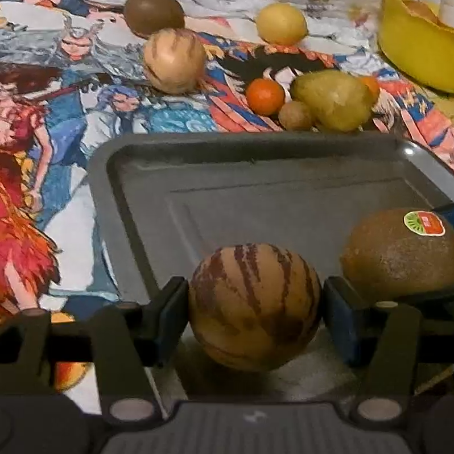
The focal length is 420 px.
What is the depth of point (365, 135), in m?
0.365
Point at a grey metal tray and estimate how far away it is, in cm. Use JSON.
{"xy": [171, 197], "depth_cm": 24.9}
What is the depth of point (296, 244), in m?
0.253
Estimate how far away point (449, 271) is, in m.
0.185
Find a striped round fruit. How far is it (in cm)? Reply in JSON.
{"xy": [253, 297], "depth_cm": 13.7}
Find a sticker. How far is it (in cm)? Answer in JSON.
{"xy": [421, 222], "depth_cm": 19.8}
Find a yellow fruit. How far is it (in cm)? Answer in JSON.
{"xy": [281, 22], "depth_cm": 48.1}
